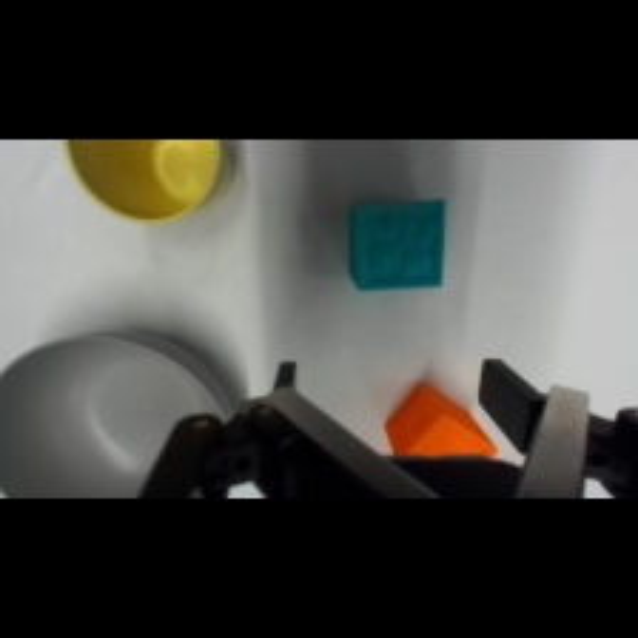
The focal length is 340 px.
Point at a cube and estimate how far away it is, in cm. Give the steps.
Position in the image: (397, 246)
Endpoints: (397, 203), (397, 289)
Size in the image = 289 - 203 = 86 px
True size ≈ 5.3 cm
Distance from the camera = focal length × true size / size in the image = 340 × 5.3 / 86 = 21.0 cm
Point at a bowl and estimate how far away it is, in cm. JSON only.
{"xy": [101, 414], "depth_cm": 29.5}
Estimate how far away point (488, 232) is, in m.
0.266
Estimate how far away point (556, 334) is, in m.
0.289
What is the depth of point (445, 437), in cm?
26.2
